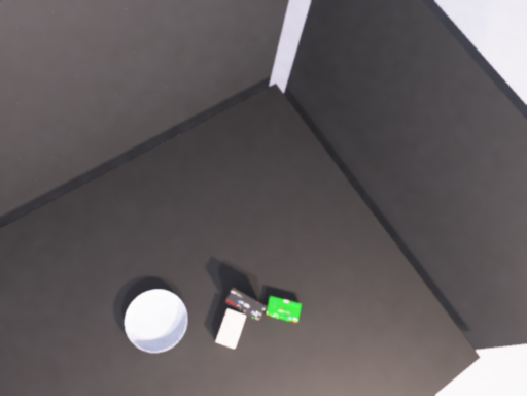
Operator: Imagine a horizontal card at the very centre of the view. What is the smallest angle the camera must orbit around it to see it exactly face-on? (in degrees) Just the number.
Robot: 21
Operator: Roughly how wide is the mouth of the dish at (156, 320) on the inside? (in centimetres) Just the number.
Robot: 13.0
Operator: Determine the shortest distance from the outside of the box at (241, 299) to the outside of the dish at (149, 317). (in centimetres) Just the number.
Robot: 9.0
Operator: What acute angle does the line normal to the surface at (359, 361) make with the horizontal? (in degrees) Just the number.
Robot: 90
